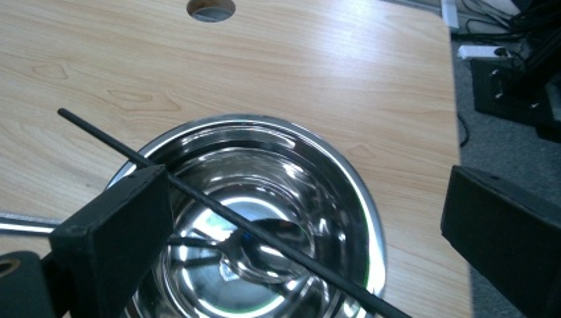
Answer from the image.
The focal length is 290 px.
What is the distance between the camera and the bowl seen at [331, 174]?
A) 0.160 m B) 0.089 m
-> A) 0.160 m
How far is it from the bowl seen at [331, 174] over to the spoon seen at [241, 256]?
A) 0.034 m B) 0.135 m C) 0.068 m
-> C) 0.068 m
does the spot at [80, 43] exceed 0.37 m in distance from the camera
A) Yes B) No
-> B) No
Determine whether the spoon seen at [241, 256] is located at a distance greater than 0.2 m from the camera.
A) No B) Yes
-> A) No
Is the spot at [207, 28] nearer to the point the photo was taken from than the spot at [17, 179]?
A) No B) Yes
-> A) No
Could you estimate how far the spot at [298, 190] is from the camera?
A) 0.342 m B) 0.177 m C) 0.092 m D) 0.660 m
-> B) 0.177 m
